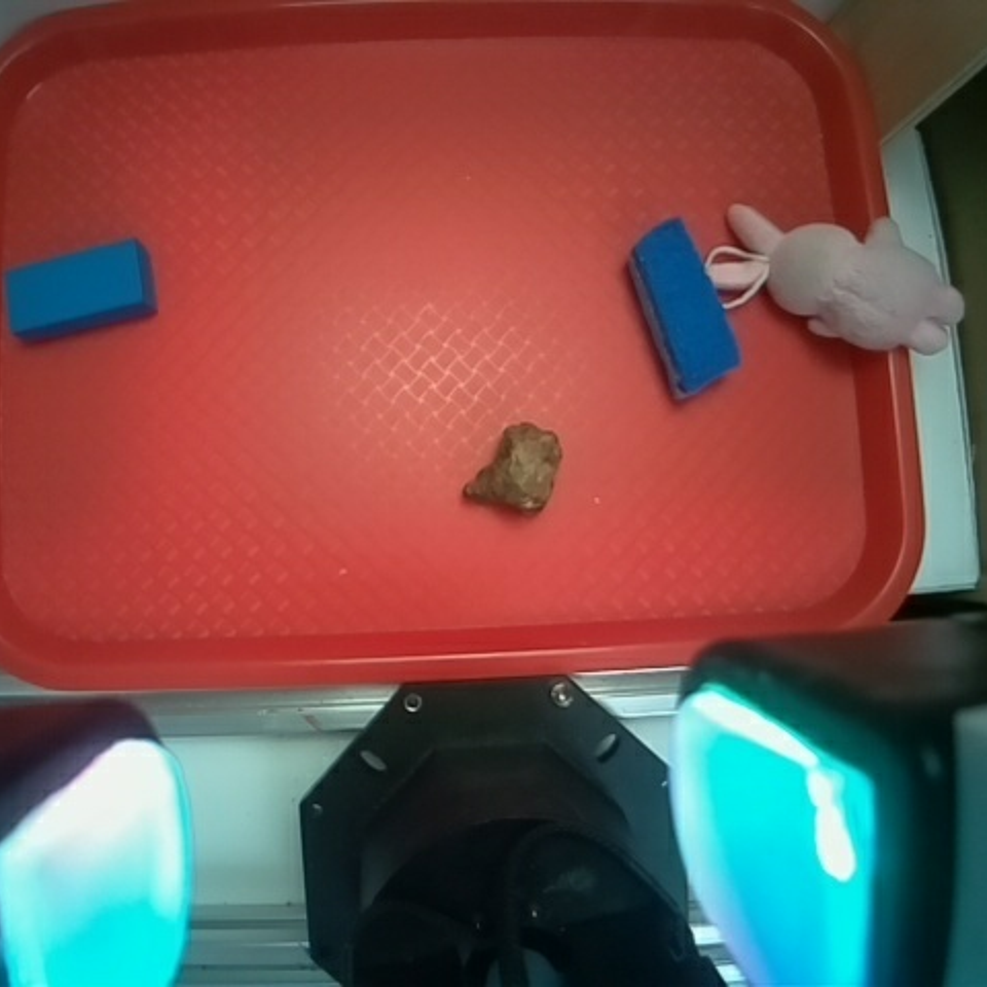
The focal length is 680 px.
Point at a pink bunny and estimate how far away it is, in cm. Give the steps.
Position in the image: (870, 293)
Edges: (707, 268), (957, 290)
Size in the image = √((957 − 707)² + (290 − 268)²) = 251 px
Actual size ≈ 11.0 cm
Distance from the camera = focal length × actual size ÷ size in the image = 680 × 11.0 ÷ 251 = 29.8 cm
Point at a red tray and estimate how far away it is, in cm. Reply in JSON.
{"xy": [391, 204], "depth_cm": 30.8}
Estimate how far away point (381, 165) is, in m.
0.309
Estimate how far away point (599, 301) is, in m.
0.305
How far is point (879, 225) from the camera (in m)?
0.286
